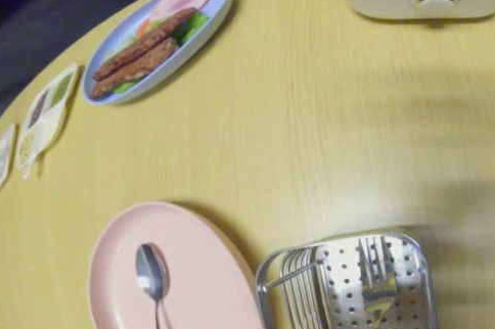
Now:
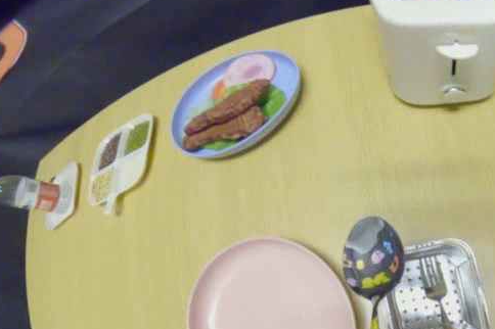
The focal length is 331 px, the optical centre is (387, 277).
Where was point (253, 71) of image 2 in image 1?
[183, 2]
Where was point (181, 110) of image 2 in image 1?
[99, 56]
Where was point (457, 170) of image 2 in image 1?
[431, 104]
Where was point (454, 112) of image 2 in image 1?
[436, 31]
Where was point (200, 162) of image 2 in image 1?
[110, 110]
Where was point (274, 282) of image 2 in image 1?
[174, 261]
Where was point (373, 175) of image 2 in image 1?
[306, 109]
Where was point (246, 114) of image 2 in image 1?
[156, 49]
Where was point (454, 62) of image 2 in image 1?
out of view
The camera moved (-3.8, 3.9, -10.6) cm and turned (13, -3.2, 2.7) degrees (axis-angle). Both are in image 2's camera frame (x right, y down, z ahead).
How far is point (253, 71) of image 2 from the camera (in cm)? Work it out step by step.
In image 1: (183, 2)
Lens distortion: too large to triangulate
Estimated depth ≈ 34.7 cm
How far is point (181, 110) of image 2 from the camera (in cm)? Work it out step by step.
In image 1: (99, 56)
Lens distortion: too large to triangulate
Estimated depth ≈ 34.4 cm
